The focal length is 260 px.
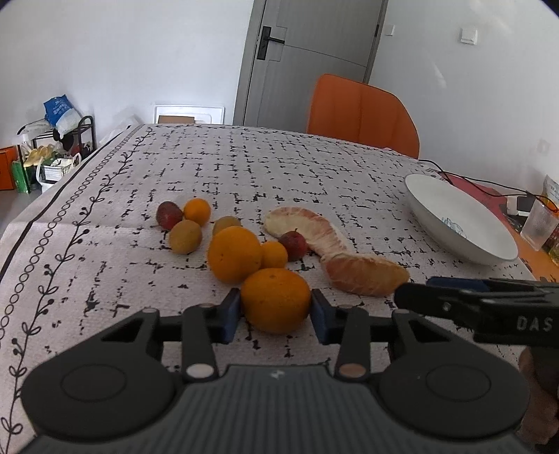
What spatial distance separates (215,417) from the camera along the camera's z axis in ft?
0.14

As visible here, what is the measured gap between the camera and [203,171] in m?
0.30

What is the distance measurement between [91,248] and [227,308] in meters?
0.15

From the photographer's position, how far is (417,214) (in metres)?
0.29

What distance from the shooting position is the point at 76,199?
0.22 metres

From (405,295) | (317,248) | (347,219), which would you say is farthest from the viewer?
(347,219)

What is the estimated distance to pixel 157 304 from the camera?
0.501ft

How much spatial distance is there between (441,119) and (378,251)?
117.6cm

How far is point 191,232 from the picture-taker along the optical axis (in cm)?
19.1

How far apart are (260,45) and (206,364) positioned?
5.732ft

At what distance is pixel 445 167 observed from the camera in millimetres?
1016

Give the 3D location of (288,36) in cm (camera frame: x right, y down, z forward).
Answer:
(6.4, -125.1, 130.0)

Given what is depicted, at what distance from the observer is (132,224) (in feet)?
0.68

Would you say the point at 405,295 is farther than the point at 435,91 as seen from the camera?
No

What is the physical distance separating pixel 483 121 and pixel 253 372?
1222 mm

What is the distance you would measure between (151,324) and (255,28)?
5.713 feet

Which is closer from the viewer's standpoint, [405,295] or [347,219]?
[405,295]

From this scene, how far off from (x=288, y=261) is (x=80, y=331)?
0.17 metres

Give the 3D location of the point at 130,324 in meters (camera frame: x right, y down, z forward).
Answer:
(-0.054, 0.033, 0.080)

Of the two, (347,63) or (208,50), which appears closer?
(208,50)

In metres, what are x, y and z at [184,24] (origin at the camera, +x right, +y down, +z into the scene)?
(-0.574, -1.280, 1.130)

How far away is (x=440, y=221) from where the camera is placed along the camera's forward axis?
0.25 metres

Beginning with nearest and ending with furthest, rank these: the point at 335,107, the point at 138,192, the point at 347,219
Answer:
the point at 138,192, the point at 347,219, the point at 335,107
